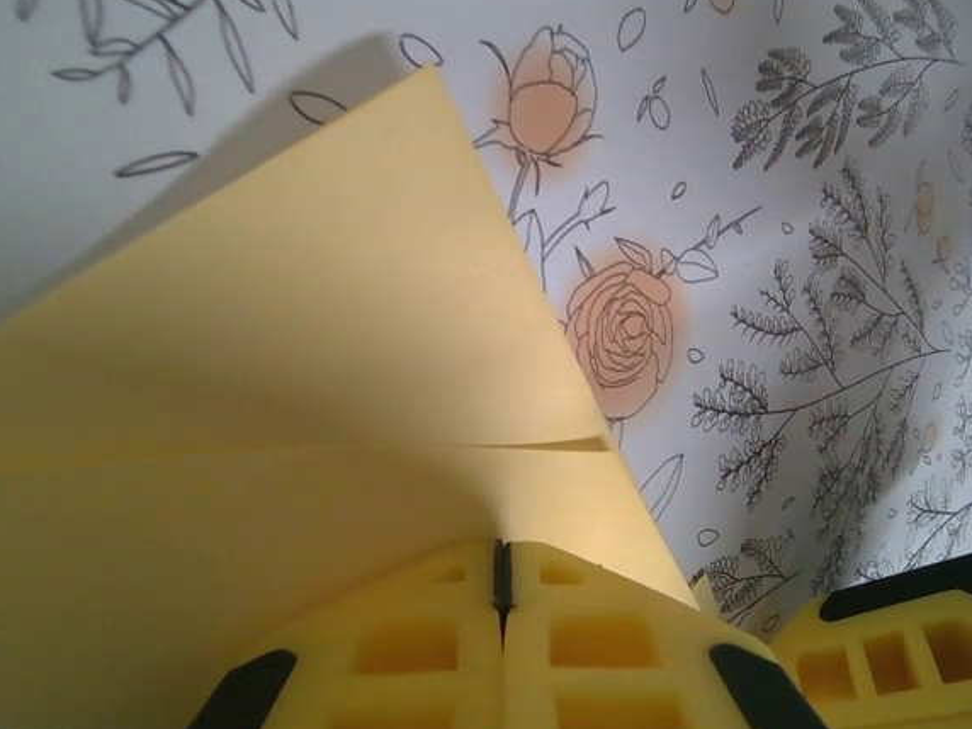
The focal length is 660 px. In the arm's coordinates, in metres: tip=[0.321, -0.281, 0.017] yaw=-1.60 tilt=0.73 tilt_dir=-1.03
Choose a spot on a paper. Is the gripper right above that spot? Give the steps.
Paper: pixel (279, 400)
Spot straight below the gripper: (487, 567)
Error right in the image ≈ -0.030 m
Error up in the image ≈ 0.029 m
Image right, in the arm's axes = (cos(yaw), sin(yaw)) = (cos(-1.60), sin(-1.60)) = (-0.029, -1.000)
Image up, in the arm's axes = (-sin(yaw), cos(yaw)) = (1.000, -0.029)
Move = error right × image right + error up × image up = -0.030 × (-0.029, -1.000) + 0.029 × (1.000, -0.029) = (0.030, 0.029) m
Goal = tip + move = (0.321, -0.281) + (0.030, 0.029) = (0.351, -0.252) m
Distance to move = √(0.030² + 0.029²) = 0.042 m
Lined up (within 0.02 m)? 0.042 ≥ 0.02, so no
